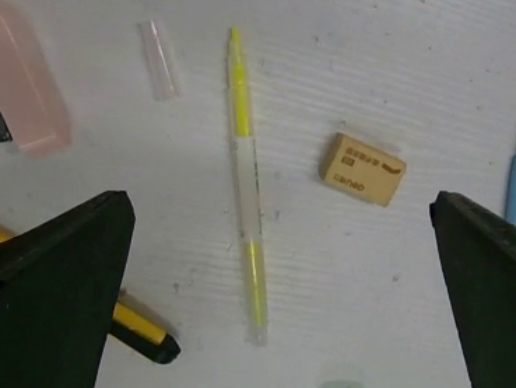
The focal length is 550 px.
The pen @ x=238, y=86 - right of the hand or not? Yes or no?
No.

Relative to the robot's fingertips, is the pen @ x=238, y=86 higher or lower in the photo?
Higher.

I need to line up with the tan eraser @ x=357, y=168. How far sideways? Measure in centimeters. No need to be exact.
Right by 3 centimeters.

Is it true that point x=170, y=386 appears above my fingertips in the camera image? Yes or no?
No.

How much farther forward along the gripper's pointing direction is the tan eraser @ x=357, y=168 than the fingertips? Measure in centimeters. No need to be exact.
Around 6 centimeters.

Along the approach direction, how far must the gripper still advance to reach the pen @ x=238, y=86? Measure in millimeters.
Around 84 millimeters.

